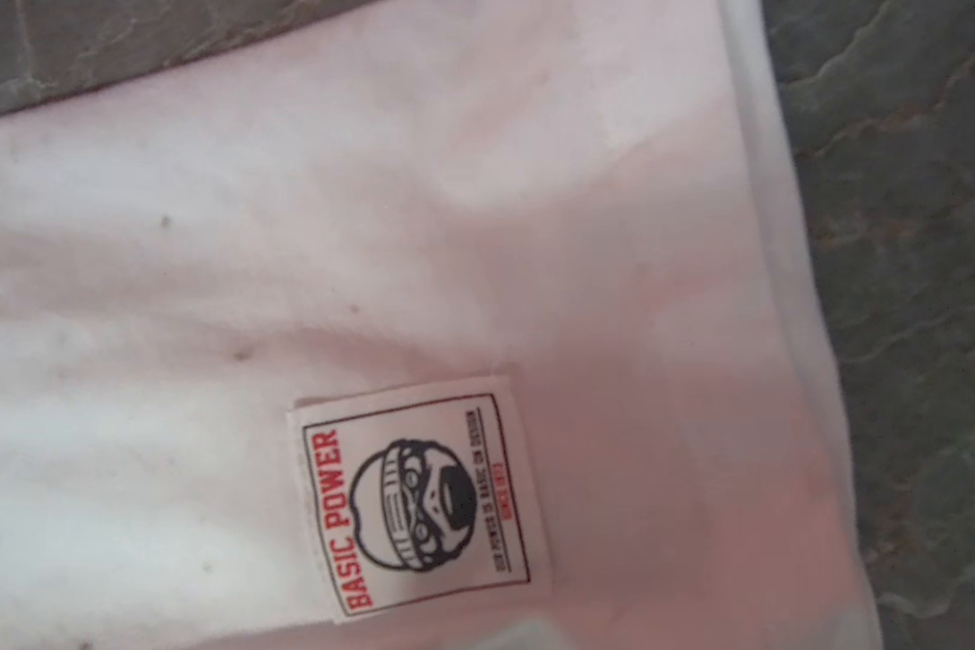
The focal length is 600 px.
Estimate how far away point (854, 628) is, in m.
0.11
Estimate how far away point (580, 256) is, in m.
0.11
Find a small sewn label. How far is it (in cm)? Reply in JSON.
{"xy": [413, 462], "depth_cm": 11.4}
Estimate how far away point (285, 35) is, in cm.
12.3
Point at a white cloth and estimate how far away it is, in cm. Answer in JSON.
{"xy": [43, 312], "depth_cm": 12.1}
